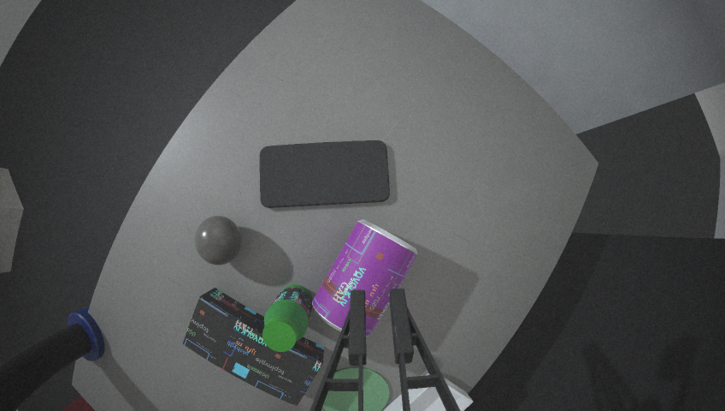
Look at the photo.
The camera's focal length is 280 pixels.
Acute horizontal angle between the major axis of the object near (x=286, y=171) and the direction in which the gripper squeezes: 2°
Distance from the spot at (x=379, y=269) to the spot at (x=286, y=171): 15.7 centimetres
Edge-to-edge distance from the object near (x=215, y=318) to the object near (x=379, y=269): 5.5 centimetres
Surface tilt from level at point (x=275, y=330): 0°
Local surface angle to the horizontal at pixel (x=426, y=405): 0°
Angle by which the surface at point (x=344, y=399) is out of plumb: 90°
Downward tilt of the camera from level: 84°
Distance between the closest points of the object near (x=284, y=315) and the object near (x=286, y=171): 9.4 centimetres
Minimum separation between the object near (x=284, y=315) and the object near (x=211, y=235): 6.5 centimetres
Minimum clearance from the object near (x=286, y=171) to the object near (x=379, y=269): 2.5 centimetres
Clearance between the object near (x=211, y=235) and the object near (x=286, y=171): 3.9 centimetres
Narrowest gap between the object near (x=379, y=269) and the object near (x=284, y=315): 0.4 centimetres
